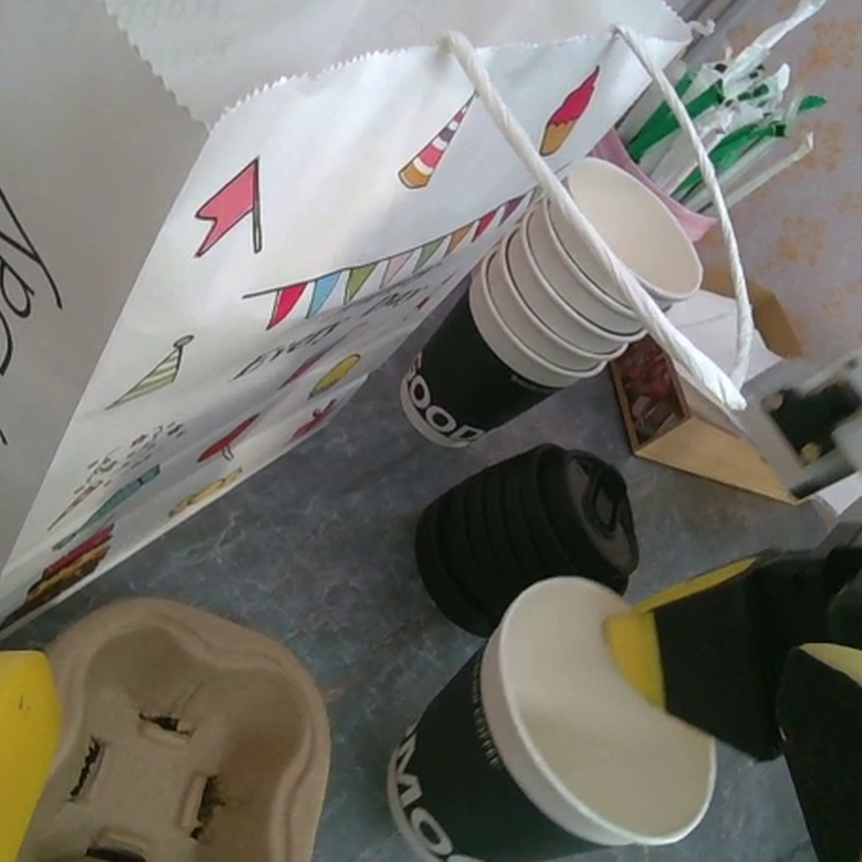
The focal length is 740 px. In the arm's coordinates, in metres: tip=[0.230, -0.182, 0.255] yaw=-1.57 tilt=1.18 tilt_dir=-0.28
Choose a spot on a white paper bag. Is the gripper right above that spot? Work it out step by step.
White paper bag: at (138, 210)
Spot straight below the gripper: (39, 859)
Offset right in the image ≈ -0.048 m (measured in the arm's xy plane; from this camera angle, the point appears right of the landing spot)
Offset up in the image ≈ 0.057 m
Image right, in the arm's axes = (cos(yaw), sin(yaw)) = (cos(-1.57), sin(-1.57)) = (0.001, -1.000)
Image up, in the arm's axes = (-sin(yaw), cos(yaw)) = (1.000, 0.001)
Move = offset right * image right + offset up * image up = -0.048 * (0.001, -1.000) + 0.057 * (1.000, 0.001) = (0.057, 0.048) m
New position = tip + move = (0.230, -0.182) + (0.057, 0.048) = (0.287, -0.134) m
Length of the move = sqrt(0.057^2 + 0.048^2) = 0.075 m
Lined up (within 0.02 m)? 0.075 >= 0.02, so no
